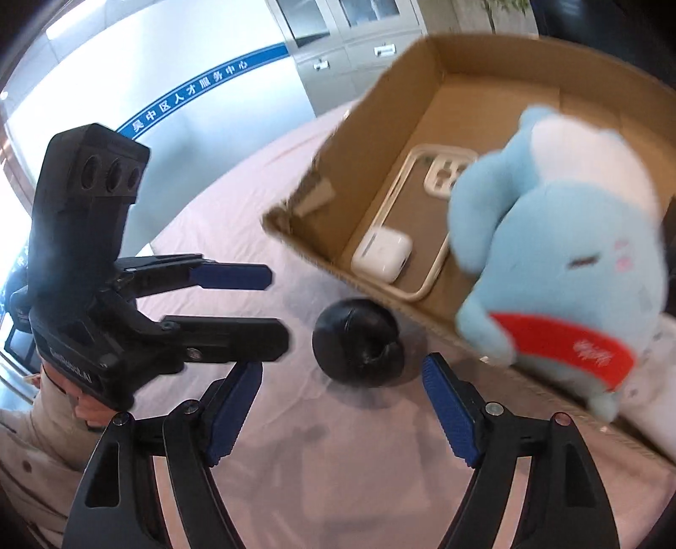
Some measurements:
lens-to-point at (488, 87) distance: 20.7 centimetres
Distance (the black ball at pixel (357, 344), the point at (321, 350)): 2.3 centimetres
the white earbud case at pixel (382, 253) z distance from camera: 19.4 centimetres
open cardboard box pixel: (380, 123)
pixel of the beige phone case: (422, 210)
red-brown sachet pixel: can't see any red-brown sachet
